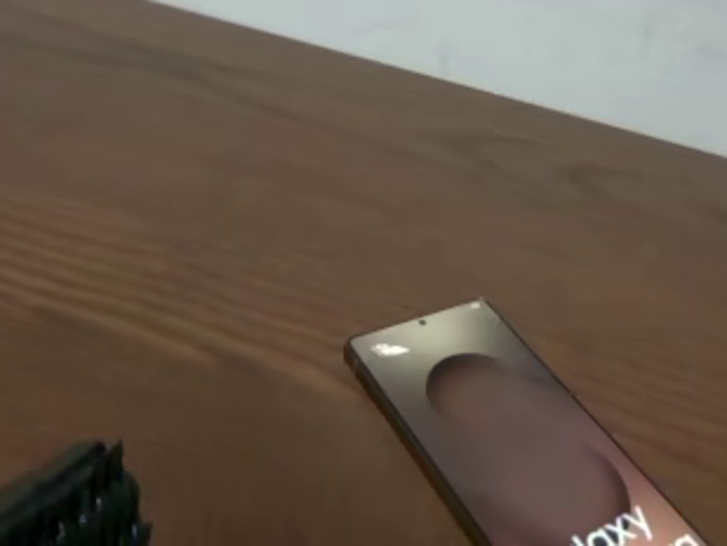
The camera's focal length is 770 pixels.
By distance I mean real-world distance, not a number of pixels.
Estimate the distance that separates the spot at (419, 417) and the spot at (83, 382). 12.9 cm.
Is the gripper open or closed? I can't tell for sure, since only one dark ridged finger is visible at the lower left, but nothing is seen gripped.
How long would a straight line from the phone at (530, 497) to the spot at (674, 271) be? 21.2 cm.
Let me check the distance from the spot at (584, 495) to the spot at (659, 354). 11.6 cm.
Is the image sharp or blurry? Somewhat blurry
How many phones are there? Just one
